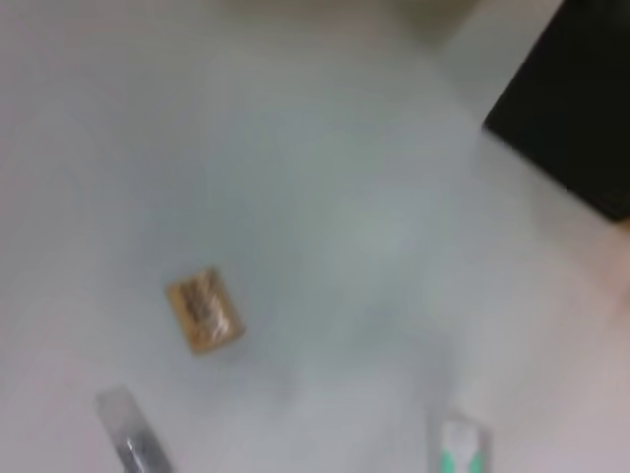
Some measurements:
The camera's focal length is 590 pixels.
### Give the depth of the point at (111, 141) relative to the camera. Measure in inches.
10.9

### Camera-to-point at (576, 362) range? Measure in inches.
9.8

### Tell me how far it is between the point at (576, 362) and the point at (214, 217). Measure in inches.
6.5

### Let me know the depth of the point at (214, 217). Measure in inches.
10.6

### What's the camera's distance to the point at (125, 237)? Measure in inches.
10.6

